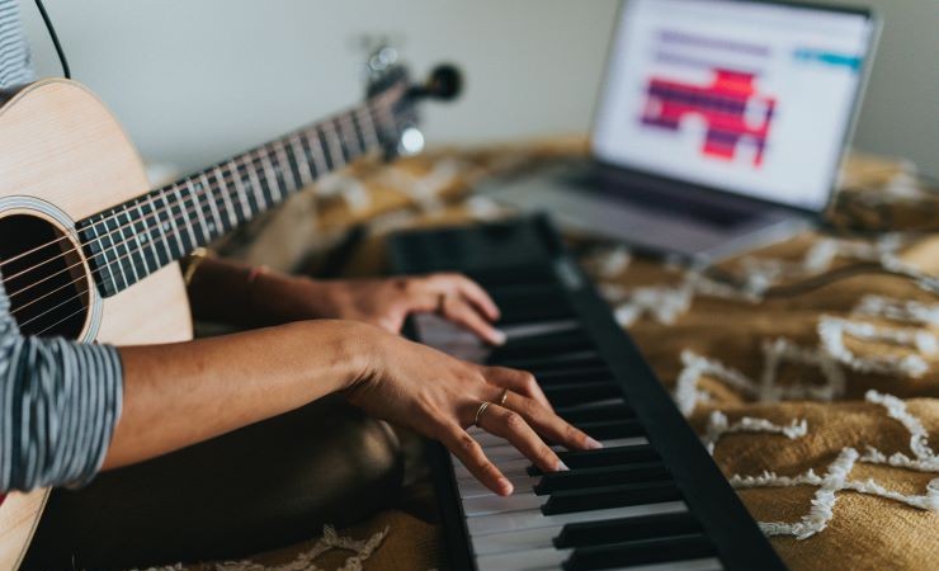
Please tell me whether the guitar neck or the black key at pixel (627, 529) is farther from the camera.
guitar neck
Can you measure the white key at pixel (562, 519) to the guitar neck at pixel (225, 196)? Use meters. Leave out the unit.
0.405
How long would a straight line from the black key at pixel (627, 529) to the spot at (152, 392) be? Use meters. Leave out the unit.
0.303
